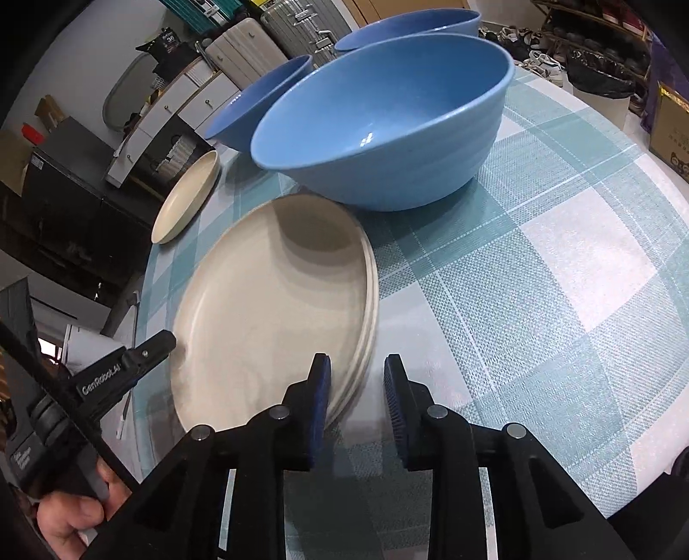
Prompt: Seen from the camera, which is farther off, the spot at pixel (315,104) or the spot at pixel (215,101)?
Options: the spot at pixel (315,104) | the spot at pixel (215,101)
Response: the spot at pixel (215,101)

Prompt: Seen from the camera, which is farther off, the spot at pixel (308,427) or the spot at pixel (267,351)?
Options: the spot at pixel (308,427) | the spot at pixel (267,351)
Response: the spot at pixel (267,351)

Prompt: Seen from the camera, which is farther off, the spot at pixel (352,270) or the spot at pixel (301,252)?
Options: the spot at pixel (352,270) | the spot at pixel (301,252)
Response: the spot at pixel (301,252)

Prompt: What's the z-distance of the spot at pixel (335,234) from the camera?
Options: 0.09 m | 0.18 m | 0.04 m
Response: 0.18 m

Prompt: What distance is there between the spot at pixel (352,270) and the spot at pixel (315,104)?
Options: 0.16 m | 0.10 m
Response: 0.16 m

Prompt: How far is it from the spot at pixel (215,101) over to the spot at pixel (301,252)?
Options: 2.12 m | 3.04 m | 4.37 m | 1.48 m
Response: 1.48 m

